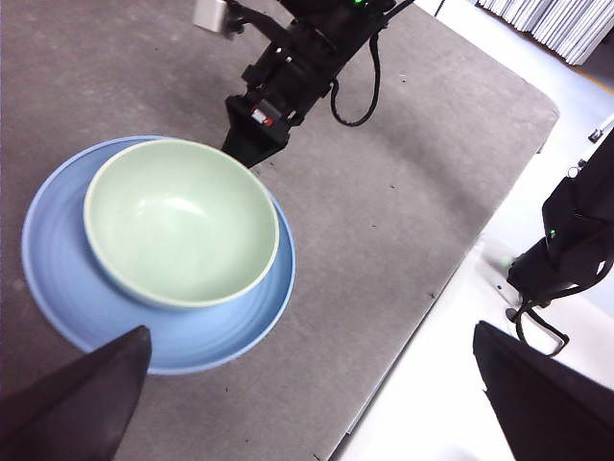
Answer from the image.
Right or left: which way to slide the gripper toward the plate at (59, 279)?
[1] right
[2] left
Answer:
2
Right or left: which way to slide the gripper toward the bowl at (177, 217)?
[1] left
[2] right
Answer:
1
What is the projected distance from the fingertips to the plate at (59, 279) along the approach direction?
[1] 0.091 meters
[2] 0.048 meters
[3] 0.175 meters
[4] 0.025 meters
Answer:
3
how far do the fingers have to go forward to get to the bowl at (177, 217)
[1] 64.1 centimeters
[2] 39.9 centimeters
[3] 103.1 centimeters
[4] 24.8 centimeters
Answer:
4
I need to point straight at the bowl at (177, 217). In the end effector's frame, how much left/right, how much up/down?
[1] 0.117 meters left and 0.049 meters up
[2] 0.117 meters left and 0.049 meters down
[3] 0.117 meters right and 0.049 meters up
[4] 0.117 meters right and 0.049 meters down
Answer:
2
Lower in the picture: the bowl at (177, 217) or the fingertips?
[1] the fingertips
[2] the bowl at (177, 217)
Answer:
1
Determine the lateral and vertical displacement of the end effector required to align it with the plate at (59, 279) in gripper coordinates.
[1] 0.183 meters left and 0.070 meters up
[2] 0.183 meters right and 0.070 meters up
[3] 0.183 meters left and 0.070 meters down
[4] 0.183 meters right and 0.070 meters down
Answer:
3
